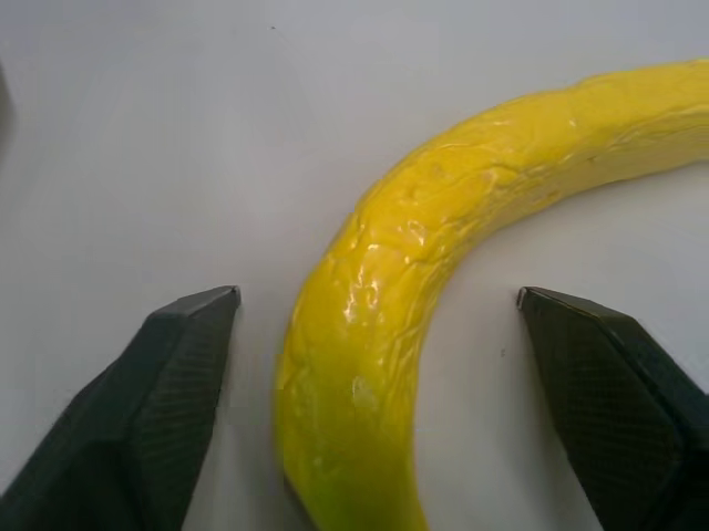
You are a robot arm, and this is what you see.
Estimate how far from the lens pixel [379, 269] is. I need it in inches. Answer: From the viewpoint of this photo, pixel [379, 269] is 3.0 in away.
How far away does the banana @ [422, 333] sit from the point where this was shot? I need it in inches. Answer: The z-distance from the camera to the banana @ [422, 333] is 3.3 in.
I need to know which is nearer the camera, pixel [352, 467] or pixel [563, 190]. Answer: In this photo, of pixel [352, 467] and pixel [563, 190], the one closer to the camera is pixel [352, 467].
Tell me if pixel [561, 478] is nearer to the camera than 6 in. Answer: yes
distance camera pixel [470, 429]
I need it in inches. Answer: Relative to the camera, pixel [470, 429] sits at a depth of 3.5 in.
How far does the camera sit from pixel [355, 396]? I need it in inches. Answer: Along the camera's viewing axis, pixel [355, 396] is 2.7 in out.
how far is it pixel [379, 269] to the banana @ [422, 333]
I need it in inches. Answer: Pixel [379, 269] and the banana @ [422, 333] are 0.6 in apart.
